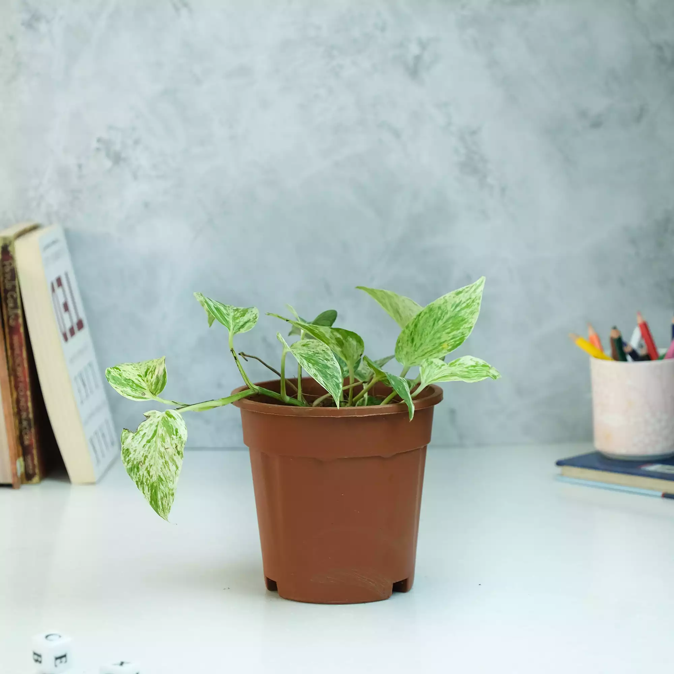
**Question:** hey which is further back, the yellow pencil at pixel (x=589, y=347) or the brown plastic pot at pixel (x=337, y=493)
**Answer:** It's the yellow pencil.

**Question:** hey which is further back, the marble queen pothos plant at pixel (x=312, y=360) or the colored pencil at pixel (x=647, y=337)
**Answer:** It's the colored pencil.

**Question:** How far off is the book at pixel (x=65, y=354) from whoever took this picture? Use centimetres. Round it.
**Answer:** Its depth is about 91 cm.

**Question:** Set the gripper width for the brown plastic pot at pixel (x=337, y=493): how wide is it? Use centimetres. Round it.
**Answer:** I'd put it at 13 cm.

